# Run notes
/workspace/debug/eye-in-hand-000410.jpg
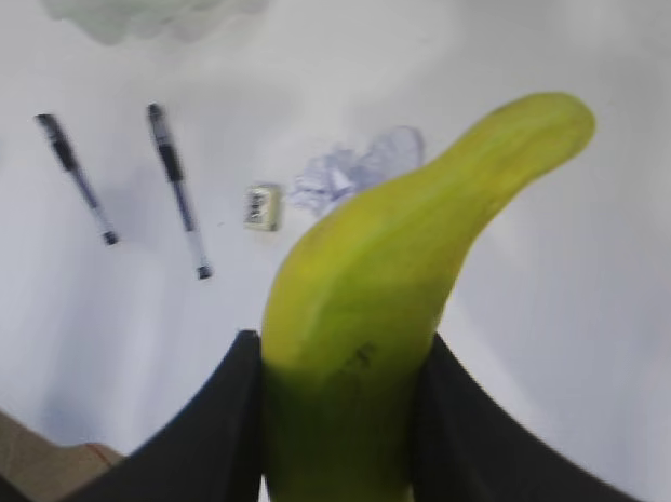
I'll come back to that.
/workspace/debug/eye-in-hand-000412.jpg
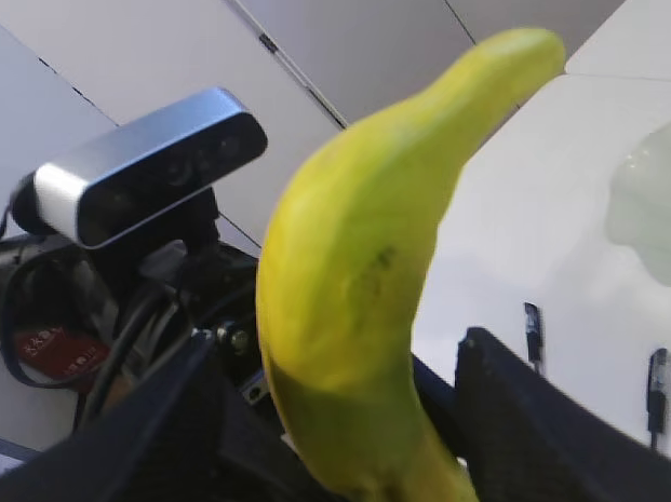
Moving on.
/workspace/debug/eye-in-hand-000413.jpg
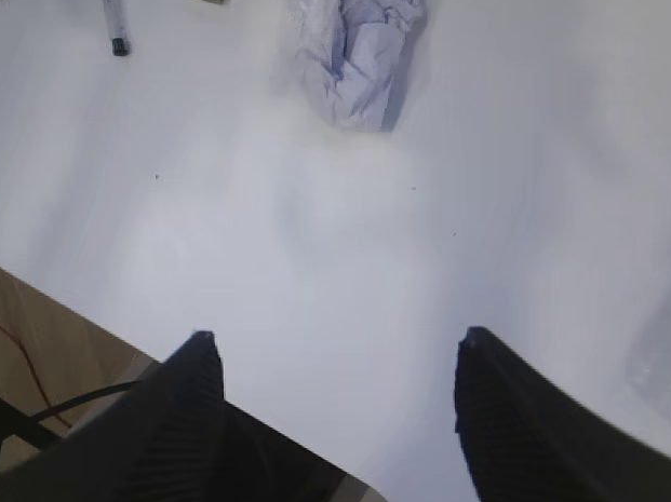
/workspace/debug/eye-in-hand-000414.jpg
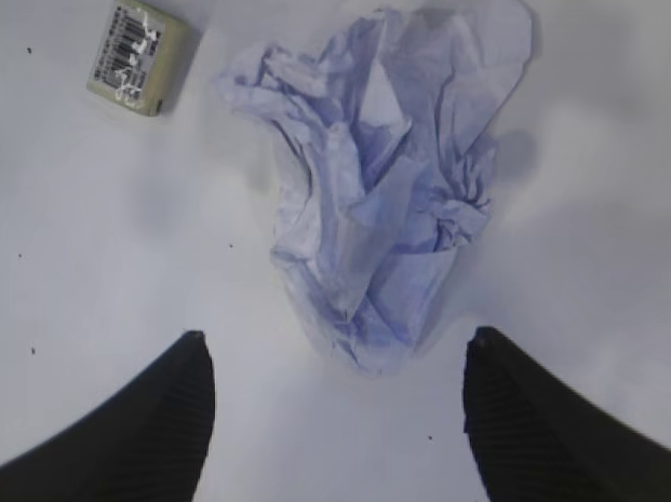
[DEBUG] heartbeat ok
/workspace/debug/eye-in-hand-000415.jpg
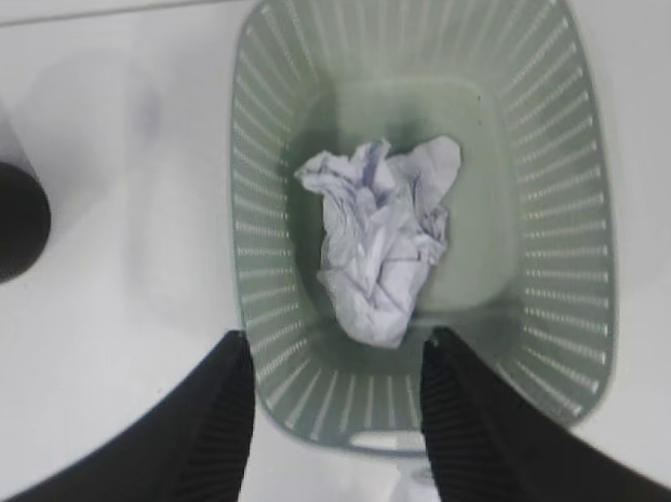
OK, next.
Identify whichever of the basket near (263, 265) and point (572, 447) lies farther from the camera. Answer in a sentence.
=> Given the basket near (263, 265) and point (572, 447), the farther one from the lens is the basket near (263, 265).
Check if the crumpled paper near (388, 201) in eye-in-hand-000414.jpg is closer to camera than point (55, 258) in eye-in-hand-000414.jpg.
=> yep
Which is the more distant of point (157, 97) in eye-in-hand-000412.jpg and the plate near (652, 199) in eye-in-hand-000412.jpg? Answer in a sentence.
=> Measured from the camera, the farther of point (157, 97) in eye-in-hand-000412.jpg and the plate near (652, 199) in eye-in-hand-000412.jpg is point (157, 97) in eye-in-hand-000412.jpg.
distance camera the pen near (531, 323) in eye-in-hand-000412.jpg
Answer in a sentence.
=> Seen from the camera, the pen near (531, 323) in eye-in-hand-000412.jpg lies at a depth of 51.7 cm.
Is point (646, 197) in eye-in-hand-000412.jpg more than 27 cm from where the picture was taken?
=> yep
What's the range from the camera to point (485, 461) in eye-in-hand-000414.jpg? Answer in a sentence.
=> Measured from the camera, point (485, 461) in eye-in-hand-000414.jpg is 10.6 cm away.
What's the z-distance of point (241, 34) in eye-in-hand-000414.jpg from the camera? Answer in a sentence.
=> By my estimate, point (241, 34) in eye-in-hand-000414.jpg is 17.5 cm from the camera.
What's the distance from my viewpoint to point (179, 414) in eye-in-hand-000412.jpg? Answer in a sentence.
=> The range from the camera to point (179, 414) in eye-in-hand-000412.jpg is 9.0 cm.
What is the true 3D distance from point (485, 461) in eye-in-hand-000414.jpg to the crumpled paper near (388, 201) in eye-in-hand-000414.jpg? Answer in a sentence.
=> Point (485, 461) in eye-in-hand-000414.jpg and the crumpled paper near (388, 201) in eye-in-hand-000414.jpg are 6.2 cm apart.
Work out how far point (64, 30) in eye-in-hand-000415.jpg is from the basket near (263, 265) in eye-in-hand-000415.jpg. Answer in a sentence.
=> From point (64, 30) in eye-in-hand-000415.jpg to the basket near (263, 265) in eye-in-hand-000415.jpg it is 20.9 cm.
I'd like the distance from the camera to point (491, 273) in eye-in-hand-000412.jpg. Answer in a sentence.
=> By my estimate, point (491, 273) in eye-in-hand-000412.jpg is 61.1 cm from the camera.
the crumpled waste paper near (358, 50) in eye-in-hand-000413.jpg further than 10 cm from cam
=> yep
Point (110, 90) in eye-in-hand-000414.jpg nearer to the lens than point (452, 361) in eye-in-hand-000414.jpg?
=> yep
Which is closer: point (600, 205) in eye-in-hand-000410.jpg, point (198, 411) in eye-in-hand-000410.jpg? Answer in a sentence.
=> Comparing point (600, 205) in eye-in-hand-000410.jpg and point (198, 411) in eye-in-hand-000410.jpg, the smaller distance from the camera belongs to point (198, 411) in eye-in-hand-000410.jpg.
